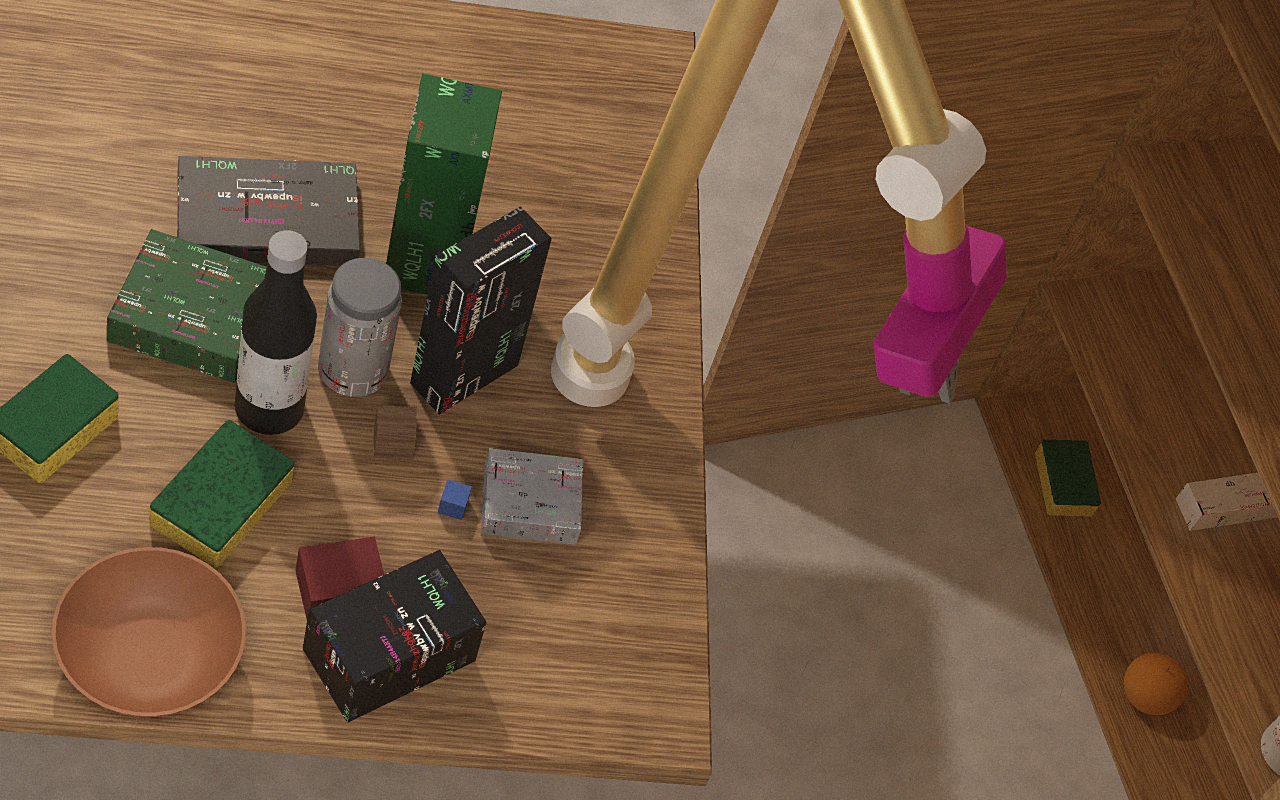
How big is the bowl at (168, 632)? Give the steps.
Actual size ≈ 15.0 cm
Opposite edges: (52, 632), (245, 632)
Size in the image = 245 − 52 = 193 px
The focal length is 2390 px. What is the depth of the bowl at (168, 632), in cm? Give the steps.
Distance = focal length × actual size ÷ size in the image = 2390 × 15.0 ÷ 193 = 185.8 cm
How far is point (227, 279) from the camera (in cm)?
208.8
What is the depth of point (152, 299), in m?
2.062
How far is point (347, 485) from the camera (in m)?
2.040
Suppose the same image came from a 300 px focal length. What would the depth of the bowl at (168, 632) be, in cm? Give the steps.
Distance = focal length × actual size ÷ size in the image = 300 × 15.0 ÷ 193 = 23.3 cm
